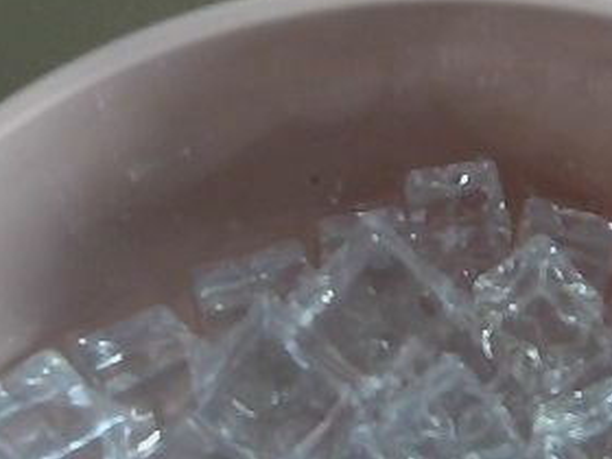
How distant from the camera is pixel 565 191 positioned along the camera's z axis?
0.190 metres

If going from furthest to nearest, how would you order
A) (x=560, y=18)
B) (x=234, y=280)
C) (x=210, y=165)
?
(x=234, y=280)
(x=210, y=165)
(x=560, y=18)

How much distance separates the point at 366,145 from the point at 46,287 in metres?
0.061

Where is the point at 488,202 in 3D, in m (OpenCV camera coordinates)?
(0.035, -0.005, 0.192)

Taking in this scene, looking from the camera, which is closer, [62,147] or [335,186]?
[62,147]

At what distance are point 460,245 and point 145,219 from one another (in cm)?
5.8

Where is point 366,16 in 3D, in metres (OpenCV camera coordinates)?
(0.007, -0.027, 0.124)

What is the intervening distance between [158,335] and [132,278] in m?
0.012

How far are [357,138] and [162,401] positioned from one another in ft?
0.202

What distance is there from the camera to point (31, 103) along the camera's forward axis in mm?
126

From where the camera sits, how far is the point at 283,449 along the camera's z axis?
18.4 cm

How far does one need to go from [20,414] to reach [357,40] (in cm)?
10.0

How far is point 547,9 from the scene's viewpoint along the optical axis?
0.394 feet

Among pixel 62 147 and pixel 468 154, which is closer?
pixel 62 147

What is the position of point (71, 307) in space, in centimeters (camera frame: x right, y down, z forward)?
(-4.3, 1.4, 19.1)

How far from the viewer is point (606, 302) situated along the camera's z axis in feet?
0.622

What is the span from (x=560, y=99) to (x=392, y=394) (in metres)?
0.062

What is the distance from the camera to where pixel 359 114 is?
0.550 feet

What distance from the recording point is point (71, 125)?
135 mm

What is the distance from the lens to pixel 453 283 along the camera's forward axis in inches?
7.43

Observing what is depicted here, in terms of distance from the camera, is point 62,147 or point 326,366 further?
point 326,366

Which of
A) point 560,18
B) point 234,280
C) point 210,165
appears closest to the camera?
point 560,18

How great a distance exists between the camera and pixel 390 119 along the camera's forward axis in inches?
6.78
